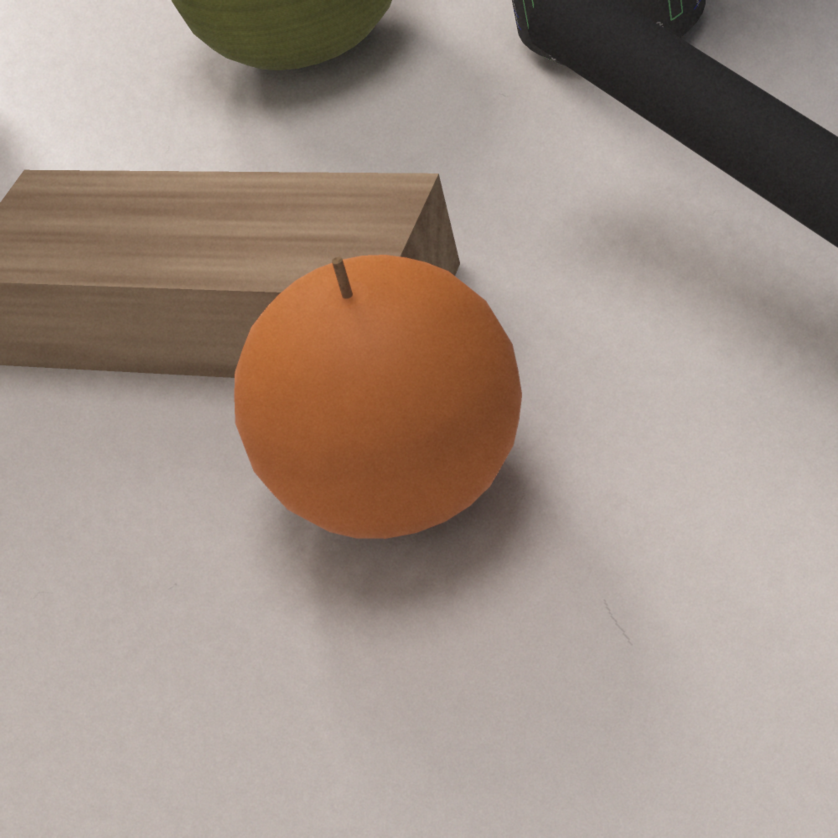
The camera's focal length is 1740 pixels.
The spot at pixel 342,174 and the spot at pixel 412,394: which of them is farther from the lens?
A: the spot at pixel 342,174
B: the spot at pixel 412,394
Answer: A
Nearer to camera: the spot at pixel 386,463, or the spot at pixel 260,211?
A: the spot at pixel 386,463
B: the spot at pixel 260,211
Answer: A
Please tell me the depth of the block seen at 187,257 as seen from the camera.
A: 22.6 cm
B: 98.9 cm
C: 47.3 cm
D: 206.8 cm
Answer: C
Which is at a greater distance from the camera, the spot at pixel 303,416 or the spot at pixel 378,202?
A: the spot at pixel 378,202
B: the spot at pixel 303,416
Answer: A
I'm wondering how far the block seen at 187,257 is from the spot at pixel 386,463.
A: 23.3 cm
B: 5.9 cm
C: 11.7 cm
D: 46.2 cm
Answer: C
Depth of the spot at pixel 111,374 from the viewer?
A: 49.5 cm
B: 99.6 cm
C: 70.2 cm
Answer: A
